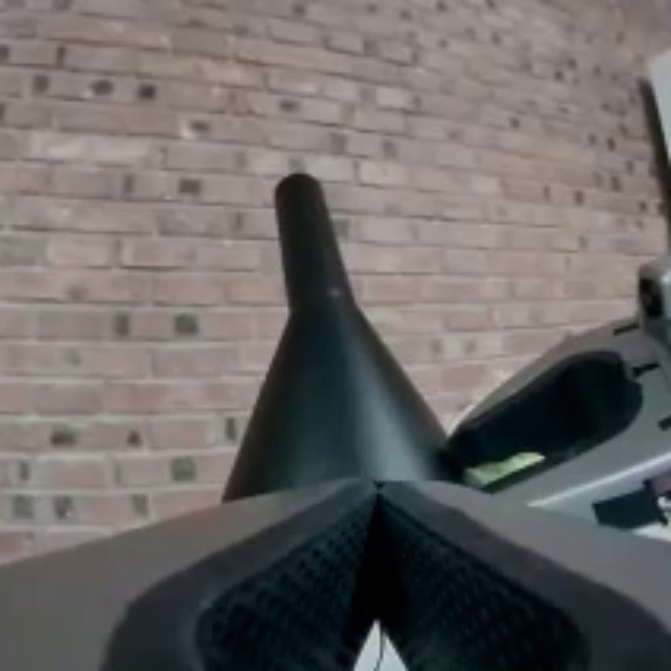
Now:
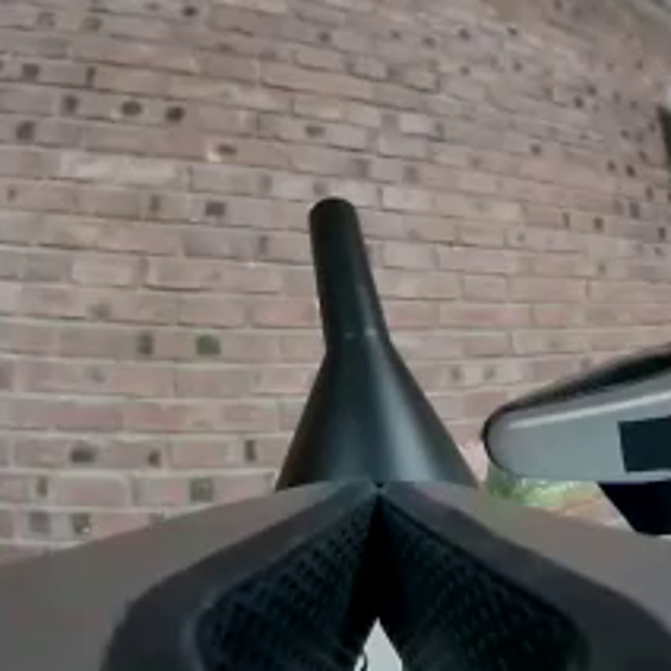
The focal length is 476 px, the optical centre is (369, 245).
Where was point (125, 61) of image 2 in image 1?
[96, 39]
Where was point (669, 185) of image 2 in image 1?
[650, 157]
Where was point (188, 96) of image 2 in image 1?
[160, 73]
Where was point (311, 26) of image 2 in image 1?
[286, 0]
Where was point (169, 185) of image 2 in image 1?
[142, 163]
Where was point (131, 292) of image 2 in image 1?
[106, 273]
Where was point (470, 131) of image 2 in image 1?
[448, 104]
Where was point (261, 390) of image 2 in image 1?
[239, 368]
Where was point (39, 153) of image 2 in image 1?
[11, 135]
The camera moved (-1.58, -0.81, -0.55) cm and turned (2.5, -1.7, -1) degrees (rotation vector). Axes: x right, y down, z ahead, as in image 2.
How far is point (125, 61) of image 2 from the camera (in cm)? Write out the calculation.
Same point in image 1: (96, 39)
Lens distortion: too large to triangulate
Estimated depth ≈ 82.2 cm
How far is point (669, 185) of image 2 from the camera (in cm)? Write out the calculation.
Same point in image 1: (650, 157)
Lens distortion: too large to triangulate
Estimated depth ≈ 135.2 cm
